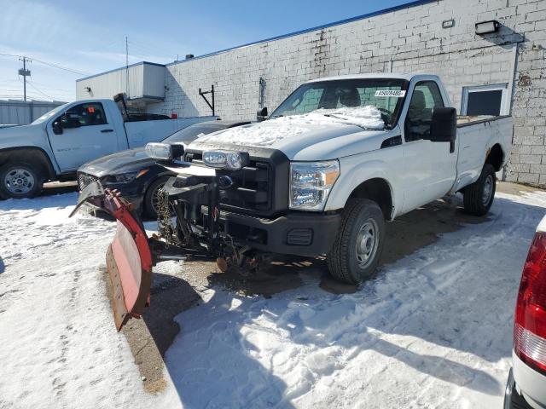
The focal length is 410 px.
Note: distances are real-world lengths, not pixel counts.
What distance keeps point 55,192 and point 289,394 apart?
8.39 meters

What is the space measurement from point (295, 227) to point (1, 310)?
2.56 metres

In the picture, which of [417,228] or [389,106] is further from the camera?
[417,228]

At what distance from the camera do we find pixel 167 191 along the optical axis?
136 inches

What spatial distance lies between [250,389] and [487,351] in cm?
166

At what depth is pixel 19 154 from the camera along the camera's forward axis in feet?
26.9

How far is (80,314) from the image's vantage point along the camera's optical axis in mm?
3375

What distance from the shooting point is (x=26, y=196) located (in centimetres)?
816

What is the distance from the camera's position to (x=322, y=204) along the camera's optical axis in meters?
3.37

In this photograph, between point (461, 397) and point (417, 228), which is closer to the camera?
point (461, 397)

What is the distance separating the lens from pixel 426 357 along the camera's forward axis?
2.80m

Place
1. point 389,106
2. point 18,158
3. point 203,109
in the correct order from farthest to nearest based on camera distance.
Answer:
point 203,109 → point 18,158 → point 389,106

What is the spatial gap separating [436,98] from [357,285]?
2.65 metres

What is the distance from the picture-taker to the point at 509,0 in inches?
375

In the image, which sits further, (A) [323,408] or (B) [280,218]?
(B) [280,218]

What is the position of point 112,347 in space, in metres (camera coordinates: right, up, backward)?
(-1.13, -1.01, -2.92)

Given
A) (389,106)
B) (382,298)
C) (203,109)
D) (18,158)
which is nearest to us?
(382,298)

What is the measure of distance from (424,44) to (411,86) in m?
7.78

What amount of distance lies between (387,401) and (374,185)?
7.35 feet

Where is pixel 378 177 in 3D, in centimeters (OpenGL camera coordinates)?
(99, 25, -388)

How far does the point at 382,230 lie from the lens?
4012 millimetres

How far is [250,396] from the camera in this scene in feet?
7.96

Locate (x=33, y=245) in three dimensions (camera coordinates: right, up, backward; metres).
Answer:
(-2.98, -0.51, -5.16)
